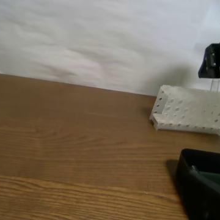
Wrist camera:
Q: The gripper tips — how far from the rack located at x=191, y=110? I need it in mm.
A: 440
